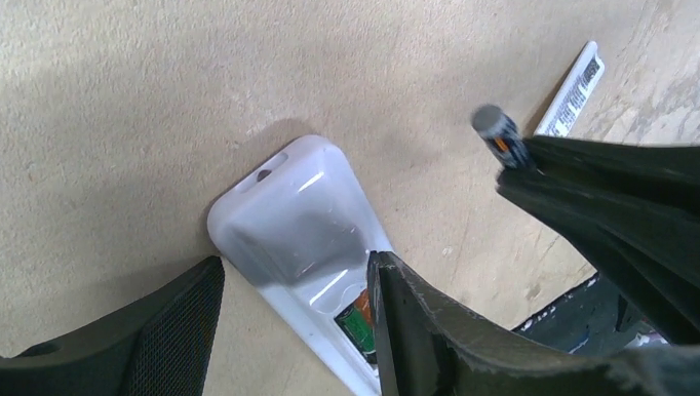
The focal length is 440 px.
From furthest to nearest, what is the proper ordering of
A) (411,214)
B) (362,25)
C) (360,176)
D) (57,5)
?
(411,214), (360,176), (362,25), (57,5)

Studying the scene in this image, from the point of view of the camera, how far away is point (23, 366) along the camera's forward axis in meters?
0.056

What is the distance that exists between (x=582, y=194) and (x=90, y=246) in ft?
0.466

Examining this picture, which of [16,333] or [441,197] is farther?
[441,197]

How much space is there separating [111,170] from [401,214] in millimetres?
115

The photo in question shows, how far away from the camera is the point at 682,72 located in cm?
27.7

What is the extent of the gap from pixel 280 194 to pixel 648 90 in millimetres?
243

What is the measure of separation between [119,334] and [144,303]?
0.75 inches

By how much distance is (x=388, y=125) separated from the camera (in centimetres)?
16.5

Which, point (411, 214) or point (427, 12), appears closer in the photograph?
point (427, 12)

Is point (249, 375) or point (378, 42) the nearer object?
point (378, 42)

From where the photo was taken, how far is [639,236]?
115 mm

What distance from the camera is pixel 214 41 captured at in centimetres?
11.8

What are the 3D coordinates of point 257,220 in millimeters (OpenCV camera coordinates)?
(-27, 6, 129)

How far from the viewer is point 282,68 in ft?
0.434

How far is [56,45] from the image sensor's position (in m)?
0.098

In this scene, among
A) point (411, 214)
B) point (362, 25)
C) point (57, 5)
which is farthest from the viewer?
point (411, 214)

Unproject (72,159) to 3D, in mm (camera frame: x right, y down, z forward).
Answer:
(-73, -10, 110)

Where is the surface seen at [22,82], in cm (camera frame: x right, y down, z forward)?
(-7.7, -2.7, 9.7)

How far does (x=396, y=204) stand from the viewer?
18.6 centimetres

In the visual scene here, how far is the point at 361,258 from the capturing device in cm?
16.1

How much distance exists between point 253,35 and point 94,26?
41mm
